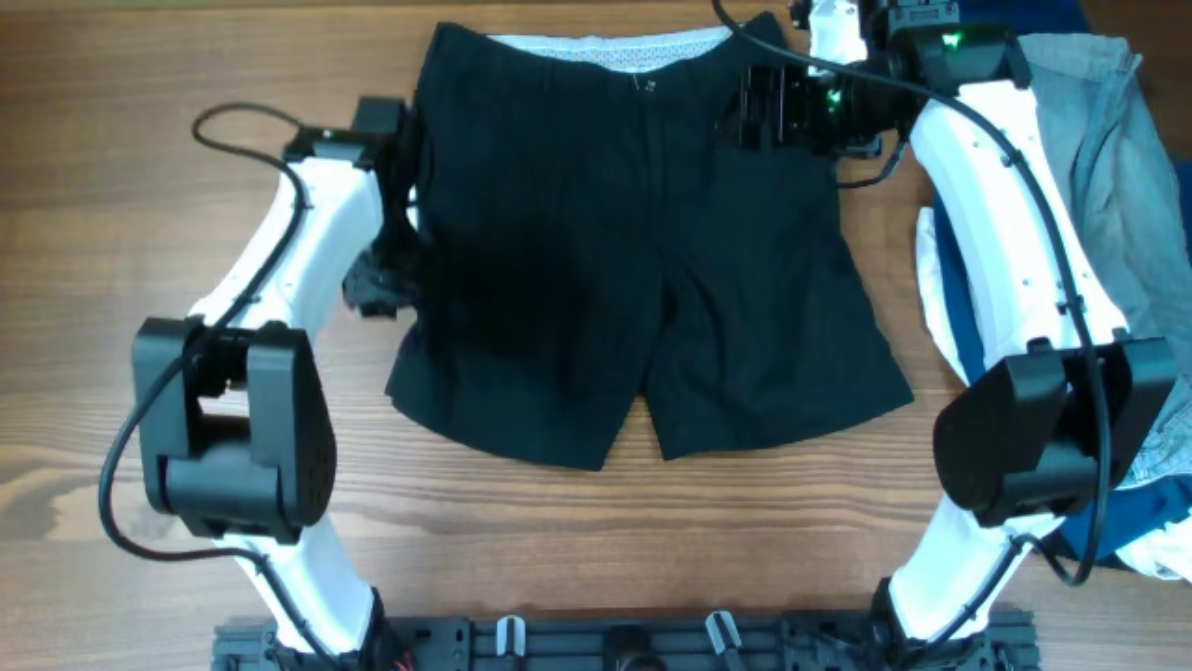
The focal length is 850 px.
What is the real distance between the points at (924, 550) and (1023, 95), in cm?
32.8
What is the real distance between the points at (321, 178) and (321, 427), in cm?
18.4
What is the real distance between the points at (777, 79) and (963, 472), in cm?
35.3
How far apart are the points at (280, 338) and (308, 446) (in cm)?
6.6
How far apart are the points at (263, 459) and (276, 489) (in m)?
0.019
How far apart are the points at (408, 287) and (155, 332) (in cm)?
32.9
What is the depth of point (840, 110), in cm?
66.0
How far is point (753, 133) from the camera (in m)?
0.711
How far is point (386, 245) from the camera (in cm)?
70.5
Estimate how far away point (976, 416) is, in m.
0.481
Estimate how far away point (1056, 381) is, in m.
0.440
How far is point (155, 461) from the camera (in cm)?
47.8
